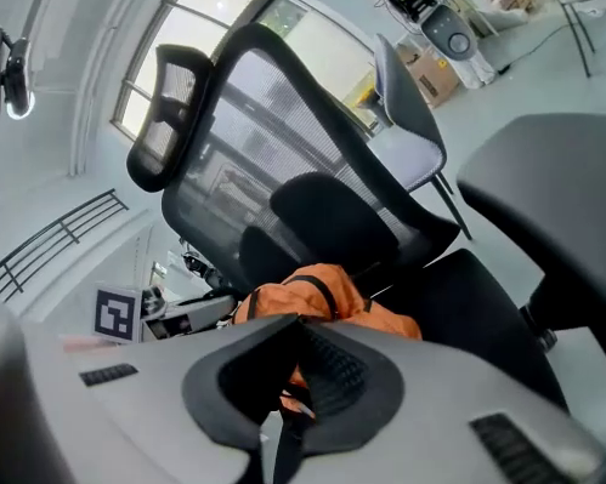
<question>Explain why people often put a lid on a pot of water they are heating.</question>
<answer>A lid traps heat and steam, so the water boils sooner.</answer>
<question>What's the z-distance of the point near (326, 288) from the camera? Use cm. A rough figure will do. Return JSON.</question>
<answer>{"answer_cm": 26}</answer>
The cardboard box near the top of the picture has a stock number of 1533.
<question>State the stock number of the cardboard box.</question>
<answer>The cardboard box's stock number is 1533.</answer>
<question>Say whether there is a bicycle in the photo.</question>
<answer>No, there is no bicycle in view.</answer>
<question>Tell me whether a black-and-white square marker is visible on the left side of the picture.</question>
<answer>Yes, a black-and-white square marker is visible on the left.</answer>
<question>camera to the surface at (141, 183) distance pls
Use cm. A rough figure will do. Return JSON.</question>
<answer>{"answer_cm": 36}</answer>
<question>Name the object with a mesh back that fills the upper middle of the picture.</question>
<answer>An office chair</answer>
<question>Which is closer: the surface at (324, 269), the surface at (204, 140)? Return JSON.</question>
<answer>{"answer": "surface at (324, 269)"}</answer>
<question>Of the surface at (253, 211) and the surface at (316, 137), which is a longer way from the camera? Return JSON.</question>
<answer>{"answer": "surface at (253, 211)"}</answer>
